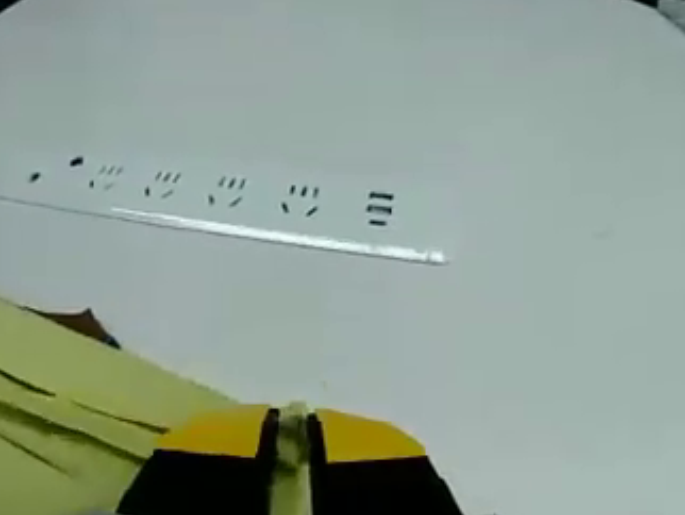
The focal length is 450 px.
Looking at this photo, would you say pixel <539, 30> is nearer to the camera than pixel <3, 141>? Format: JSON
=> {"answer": false}
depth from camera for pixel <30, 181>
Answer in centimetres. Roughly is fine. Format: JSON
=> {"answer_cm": 25}
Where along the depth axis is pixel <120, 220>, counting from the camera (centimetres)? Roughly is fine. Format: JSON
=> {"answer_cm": 23}
